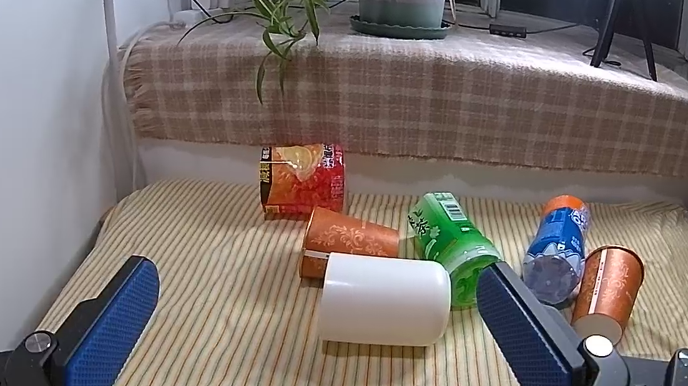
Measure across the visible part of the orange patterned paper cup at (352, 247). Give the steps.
True size ≈ 8.8 cm
Endpoints: (303, 240), (396, 255)
Apparent size = √((396 − 303)² + (255 − 240)²) = 94 px
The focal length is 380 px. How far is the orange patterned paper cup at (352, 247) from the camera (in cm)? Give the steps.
Depth = focal length × true size ÷ apparent size = 380 × 8.8 ÷ 94 = 35.6 cm
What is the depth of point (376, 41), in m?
0.469
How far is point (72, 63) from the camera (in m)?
0.402
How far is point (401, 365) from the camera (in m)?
0.278
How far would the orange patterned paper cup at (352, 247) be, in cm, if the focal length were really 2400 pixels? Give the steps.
Depth = focal length × true size ÷ apparent size = 2400 × 8.8 ÷ 94 = 224.7 cm
